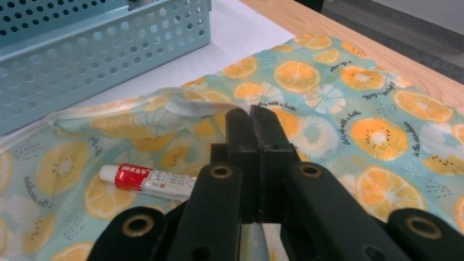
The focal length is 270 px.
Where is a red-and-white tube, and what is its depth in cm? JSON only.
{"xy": [134, 178], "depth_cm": 21.5}
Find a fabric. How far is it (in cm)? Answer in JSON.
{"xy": [399, 147], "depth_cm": 23.3}
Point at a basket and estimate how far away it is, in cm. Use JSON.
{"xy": [60, 43], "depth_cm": 25.0}
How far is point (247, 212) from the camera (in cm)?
8.0
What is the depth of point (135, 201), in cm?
22.0
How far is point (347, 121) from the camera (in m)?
0.256
